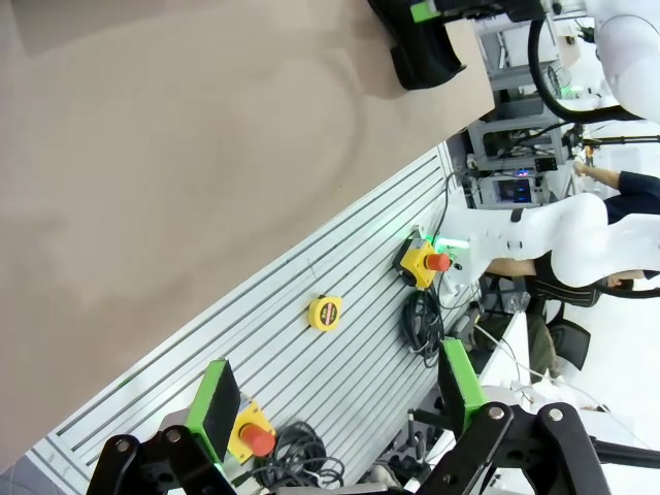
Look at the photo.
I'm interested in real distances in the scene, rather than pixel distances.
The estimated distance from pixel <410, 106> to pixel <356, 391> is 55.1 cm.
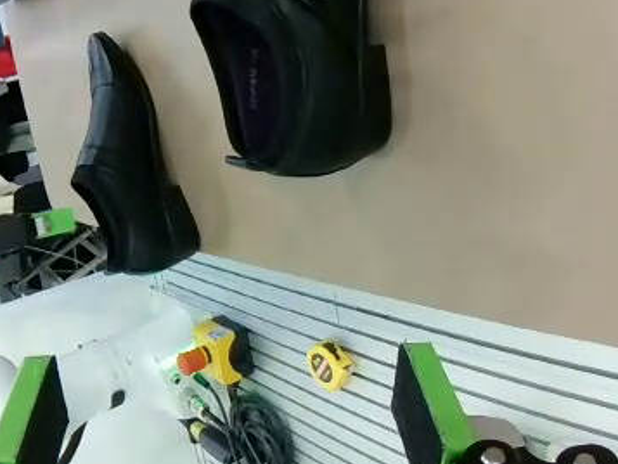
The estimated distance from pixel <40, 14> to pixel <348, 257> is 65.8 cm.
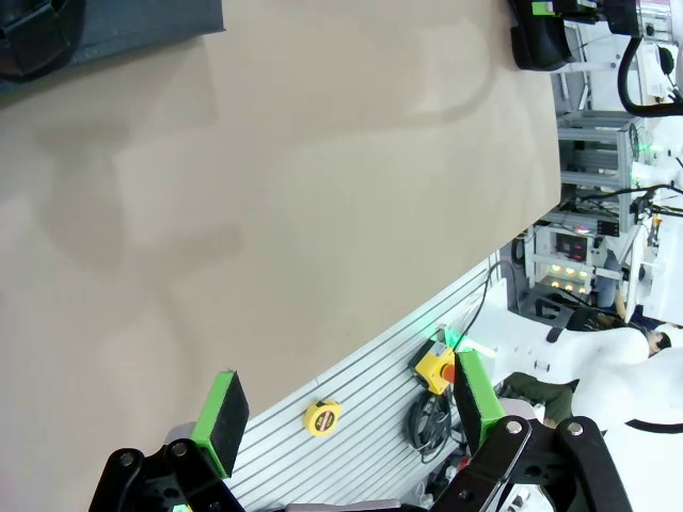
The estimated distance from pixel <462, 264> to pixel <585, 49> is 355.2 cm.
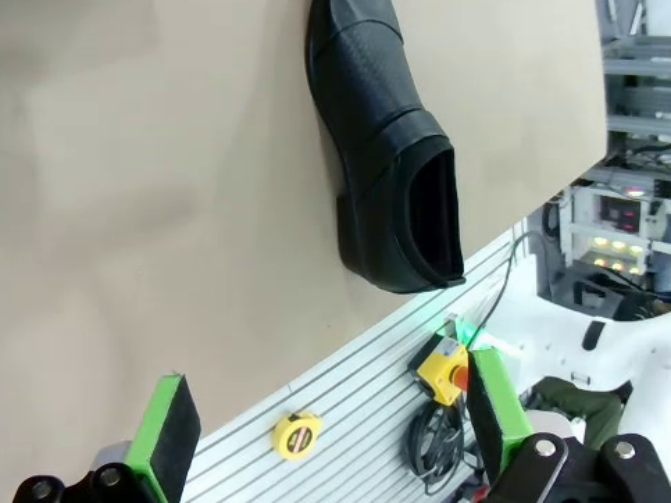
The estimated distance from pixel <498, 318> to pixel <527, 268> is 14.5 cm.
